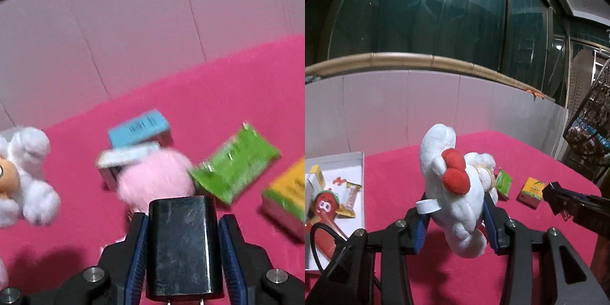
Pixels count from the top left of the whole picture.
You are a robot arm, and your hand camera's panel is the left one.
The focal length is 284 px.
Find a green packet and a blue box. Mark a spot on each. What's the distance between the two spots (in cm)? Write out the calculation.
Green packet: at (233, 163), depth ≈ 26.1 cm
Blue box: at (138, 127), depth ≈ 34.5 cm
Offset in the image plane ≈ 10.9 cm
Depth offset = 34.5 - 26.1 = 8.4 cm
Distance = sqrt(offset in the image plane^2 + depth offset^2) = sqrt(10.9^2 + 8.4^2) = 13.8 cm
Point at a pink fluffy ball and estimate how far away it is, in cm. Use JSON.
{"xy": [153, 182], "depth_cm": 23.0}
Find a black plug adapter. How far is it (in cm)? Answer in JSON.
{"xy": [182, 247], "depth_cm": 10.3}
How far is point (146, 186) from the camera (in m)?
0.228
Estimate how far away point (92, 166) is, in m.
0.356
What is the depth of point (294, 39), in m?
0.526
